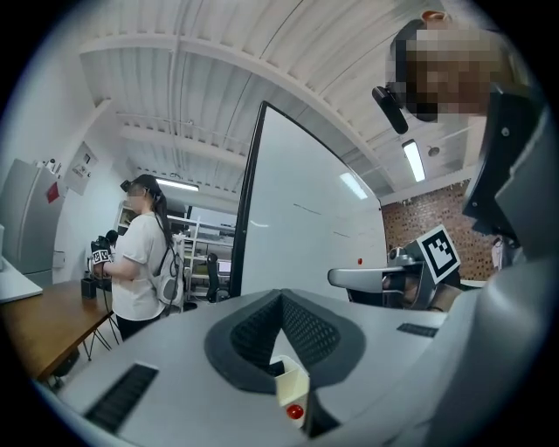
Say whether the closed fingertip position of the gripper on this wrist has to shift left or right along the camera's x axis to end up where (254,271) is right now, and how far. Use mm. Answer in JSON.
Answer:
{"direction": "left", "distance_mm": 65}

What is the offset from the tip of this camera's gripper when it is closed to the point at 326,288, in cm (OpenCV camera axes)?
(14.4, 17.1, 29.0)

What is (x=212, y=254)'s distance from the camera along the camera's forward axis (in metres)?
2.521

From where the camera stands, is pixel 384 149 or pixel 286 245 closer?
pixel 286 245

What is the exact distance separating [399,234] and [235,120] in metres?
4.373

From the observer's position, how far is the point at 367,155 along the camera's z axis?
1956mm

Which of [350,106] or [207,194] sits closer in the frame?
[350,106]

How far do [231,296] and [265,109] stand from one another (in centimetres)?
59.2

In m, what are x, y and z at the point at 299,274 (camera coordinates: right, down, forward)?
(0.050, 0.145, 0.344)

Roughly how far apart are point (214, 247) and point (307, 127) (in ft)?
16.939

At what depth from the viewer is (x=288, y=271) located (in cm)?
32.5

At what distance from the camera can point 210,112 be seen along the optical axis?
1.505 meters

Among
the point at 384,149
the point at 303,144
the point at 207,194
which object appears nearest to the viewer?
the point at 303,144

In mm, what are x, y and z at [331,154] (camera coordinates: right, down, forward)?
(271, -361, 635)

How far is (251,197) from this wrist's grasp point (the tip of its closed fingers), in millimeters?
235

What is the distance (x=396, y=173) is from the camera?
2.526 m

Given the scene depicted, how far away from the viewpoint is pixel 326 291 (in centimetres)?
39.7

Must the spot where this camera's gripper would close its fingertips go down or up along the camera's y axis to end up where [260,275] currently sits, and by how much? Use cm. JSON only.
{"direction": "down", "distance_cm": 6.7}

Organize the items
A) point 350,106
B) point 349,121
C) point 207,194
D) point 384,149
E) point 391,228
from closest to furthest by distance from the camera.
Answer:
1. point 350,106
2. point 349,121
3. point 384,149
4. point 391,228
5. point 207,194

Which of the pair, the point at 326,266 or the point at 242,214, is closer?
the point at 242,214

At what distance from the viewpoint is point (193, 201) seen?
3.772m

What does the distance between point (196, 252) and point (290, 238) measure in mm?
3863

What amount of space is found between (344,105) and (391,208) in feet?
9.852

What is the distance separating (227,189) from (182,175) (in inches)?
54.32

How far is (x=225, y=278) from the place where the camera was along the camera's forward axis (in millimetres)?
2948

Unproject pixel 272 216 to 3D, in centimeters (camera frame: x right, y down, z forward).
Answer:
(-2.0, -1.4, 33.1)

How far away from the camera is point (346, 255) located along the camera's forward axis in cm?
51.5
